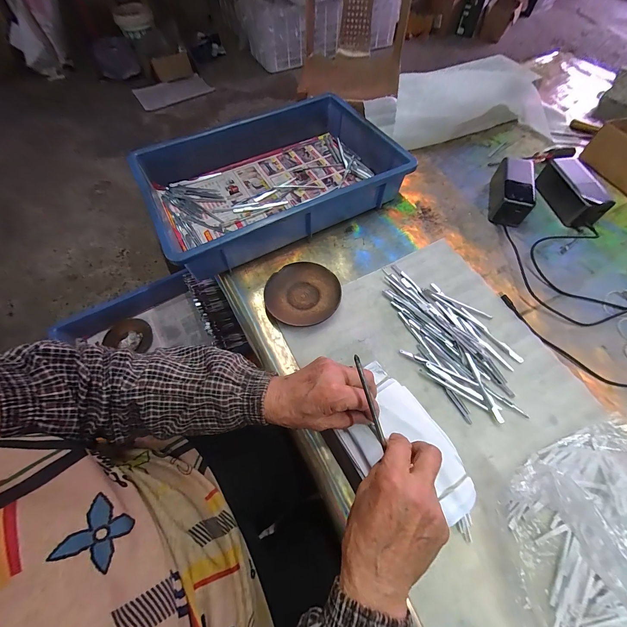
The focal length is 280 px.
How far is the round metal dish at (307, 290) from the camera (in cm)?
43.2
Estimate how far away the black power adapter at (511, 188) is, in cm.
51.5
